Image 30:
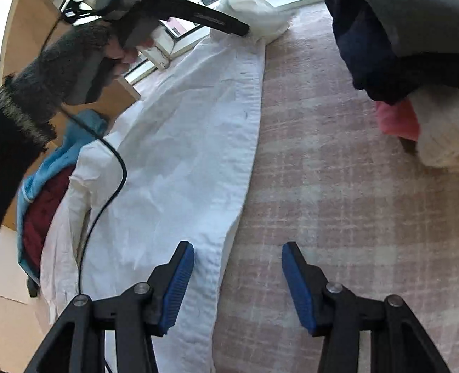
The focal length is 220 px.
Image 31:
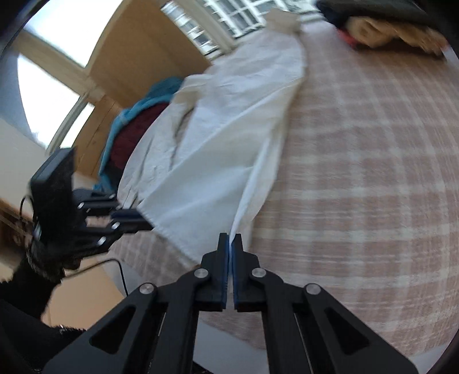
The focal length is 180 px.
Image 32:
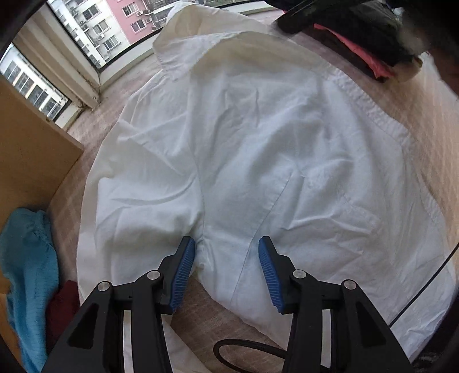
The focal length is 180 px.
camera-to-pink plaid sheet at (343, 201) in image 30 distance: 12.4 centimeters.
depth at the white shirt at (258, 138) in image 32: 13.8 centimeters.
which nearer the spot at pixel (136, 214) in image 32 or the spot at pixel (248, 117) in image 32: The spot at pixel (136, 214) in image 32.
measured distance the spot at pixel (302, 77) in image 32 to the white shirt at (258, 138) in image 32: 10.4 centimeters.
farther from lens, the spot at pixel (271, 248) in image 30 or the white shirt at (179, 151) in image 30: The white shirt at (179, 151) in image 30.
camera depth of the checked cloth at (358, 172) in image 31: 12.7 centimeters.
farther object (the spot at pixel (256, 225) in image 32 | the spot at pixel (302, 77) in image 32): The spot at pixel (302, 77) in image 32.
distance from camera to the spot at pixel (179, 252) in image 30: 11.8 centimeters.
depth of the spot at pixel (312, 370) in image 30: 8.7 centimeters.
